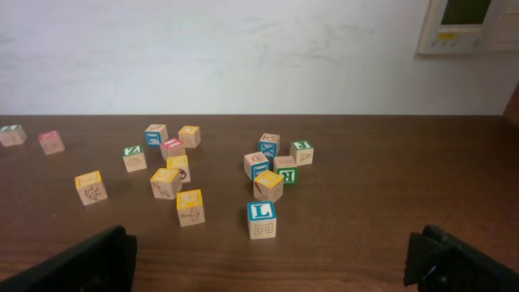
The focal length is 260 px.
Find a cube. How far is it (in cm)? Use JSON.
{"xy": [91, 189], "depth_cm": 36.0}
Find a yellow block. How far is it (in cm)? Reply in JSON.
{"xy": [188, 198], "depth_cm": 32.8}
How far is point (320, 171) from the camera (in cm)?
43.1
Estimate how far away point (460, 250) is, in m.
0.071
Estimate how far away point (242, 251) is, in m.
0.295
